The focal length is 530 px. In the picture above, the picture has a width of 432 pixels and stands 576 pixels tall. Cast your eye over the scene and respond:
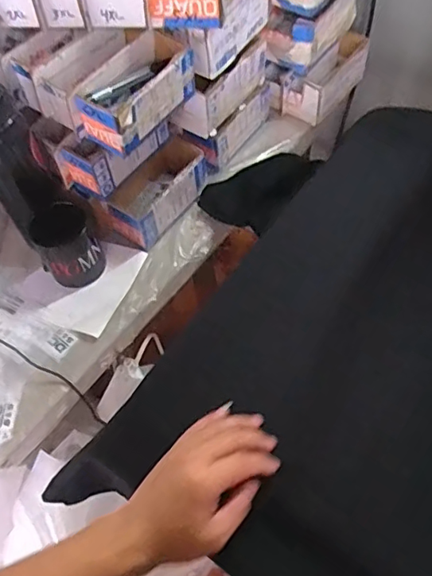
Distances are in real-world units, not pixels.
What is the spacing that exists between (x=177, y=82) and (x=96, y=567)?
0.56 m

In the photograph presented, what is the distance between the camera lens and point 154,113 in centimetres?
67.7

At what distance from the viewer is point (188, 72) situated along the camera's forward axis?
69.5 cm

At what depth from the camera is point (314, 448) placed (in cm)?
48.4

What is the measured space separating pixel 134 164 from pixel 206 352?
0.32m

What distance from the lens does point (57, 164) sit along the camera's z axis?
0.71 meters

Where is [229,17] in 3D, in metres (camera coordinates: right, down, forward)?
(0.018, -0.359, 0.710)

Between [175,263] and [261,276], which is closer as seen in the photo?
[261,276]

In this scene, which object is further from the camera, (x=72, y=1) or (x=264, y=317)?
(x=72, y=1)

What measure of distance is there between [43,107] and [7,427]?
0.41 m

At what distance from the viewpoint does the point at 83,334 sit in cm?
72.3

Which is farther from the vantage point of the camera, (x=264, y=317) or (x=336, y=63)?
(x=336, y=63)

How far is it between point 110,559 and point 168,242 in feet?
1.60

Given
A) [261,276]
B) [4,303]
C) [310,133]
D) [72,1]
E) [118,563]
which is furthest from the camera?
[310,133]

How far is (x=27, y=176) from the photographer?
2.306 feet

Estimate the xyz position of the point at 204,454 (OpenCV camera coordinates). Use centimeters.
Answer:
(-1.0, 14.1, 44.2)

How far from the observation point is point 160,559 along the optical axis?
1.355ft

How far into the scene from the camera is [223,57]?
2.453ft

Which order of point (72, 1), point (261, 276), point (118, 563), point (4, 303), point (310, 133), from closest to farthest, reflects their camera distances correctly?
point (118, 563)
point (261, 276)
point (72, 1)
point (4, 303)
point (310, 133)

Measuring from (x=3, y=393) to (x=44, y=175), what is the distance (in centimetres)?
29.0

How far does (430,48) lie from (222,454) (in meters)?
0.83

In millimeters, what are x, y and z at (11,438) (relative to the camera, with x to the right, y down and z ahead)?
(-253, 187, 650)

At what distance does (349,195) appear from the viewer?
0.63 metres
